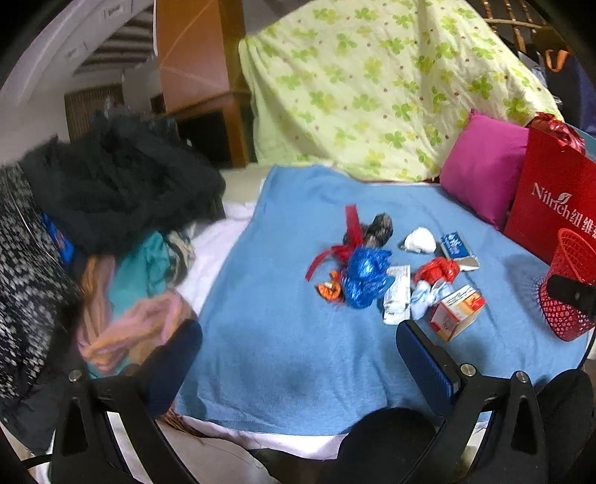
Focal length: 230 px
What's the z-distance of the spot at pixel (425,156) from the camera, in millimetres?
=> Roughly 867 mm
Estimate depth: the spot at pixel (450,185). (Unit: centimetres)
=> Roughly 63 cm
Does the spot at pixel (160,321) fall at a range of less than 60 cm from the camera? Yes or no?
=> Yes
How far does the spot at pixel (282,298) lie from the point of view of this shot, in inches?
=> Roughly 15 in
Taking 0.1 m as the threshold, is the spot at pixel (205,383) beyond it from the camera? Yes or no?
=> Yes
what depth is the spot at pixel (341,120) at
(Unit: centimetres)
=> Roughly 92 cm
